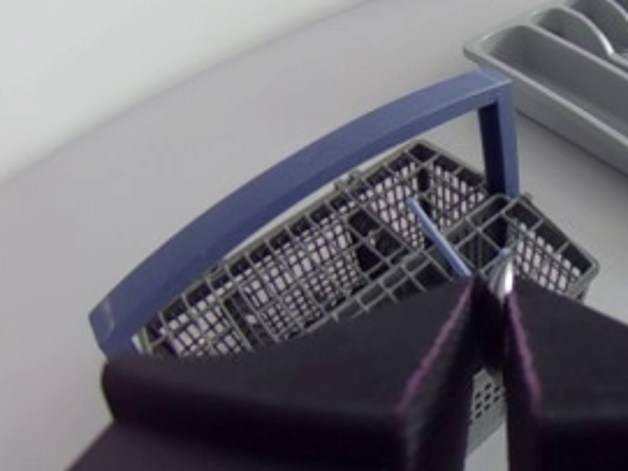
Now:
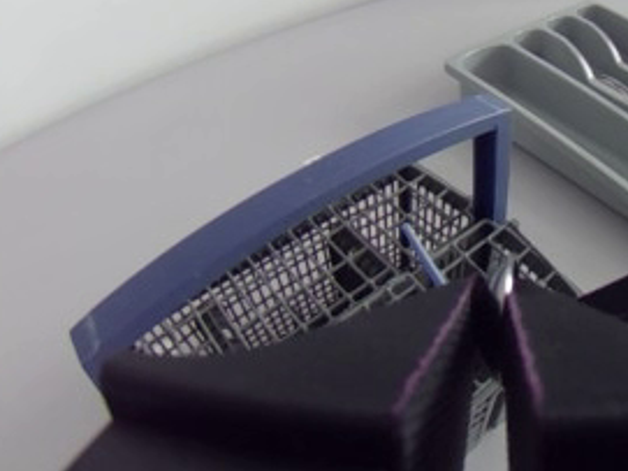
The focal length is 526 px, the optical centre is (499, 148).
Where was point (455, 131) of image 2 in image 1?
[456, 103]
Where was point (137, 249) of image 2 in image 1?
hidden
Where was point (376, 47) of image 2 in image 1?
[396, 38]
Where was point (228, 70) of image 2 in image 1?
[251, 71]
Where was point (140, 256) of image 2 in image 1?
hidden
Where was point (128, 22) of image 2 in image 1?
[149, 31]
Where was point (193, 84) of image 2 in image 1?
[217, 87]
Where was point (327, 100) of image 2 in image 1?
[350, 93]
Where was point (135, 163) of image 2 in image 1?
[164, 166]
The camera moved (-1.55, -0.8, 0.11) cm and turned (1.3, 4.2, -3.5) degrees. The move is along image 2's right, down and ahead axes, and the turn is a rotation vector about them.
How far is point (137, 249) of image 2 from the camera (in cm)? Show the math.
In image 1: hidden, so can't triangulate
Depth by eye ≈ 37.7 cm
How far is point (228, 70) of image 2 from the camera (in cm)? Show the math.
In image 1: (251, 71)
Lens distortion: too large to triangulate
Depth by eye ≈ 58.6 cm
